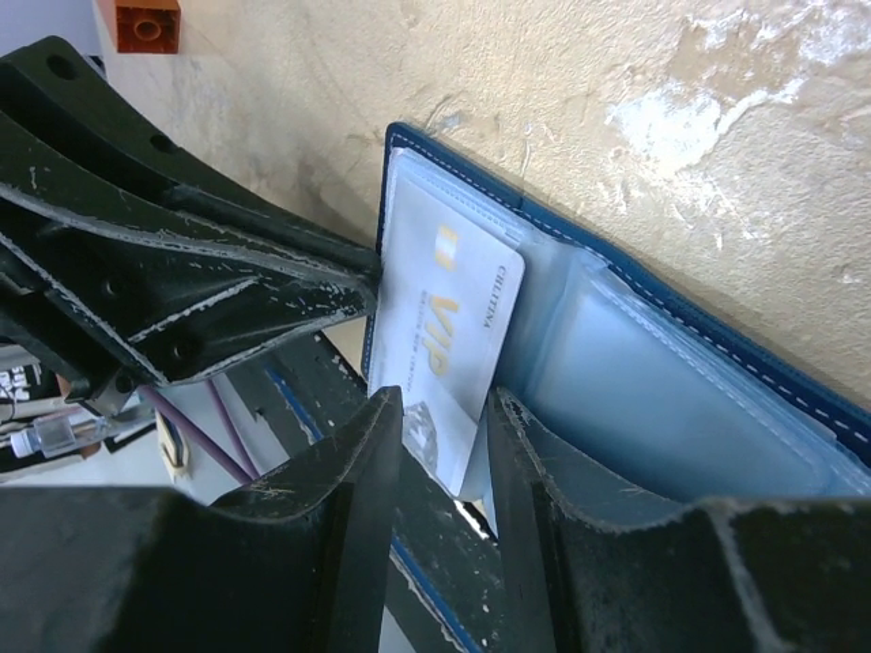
> pointing line of jaws within 2 in of the silvery credit card near (452, 279)
Answer in JSON.
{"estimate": true}
> Tell the distance of the fingers tips to the card holder near (648, 387). I need it in inches. Answer in JSON.
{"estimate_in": 2.3}
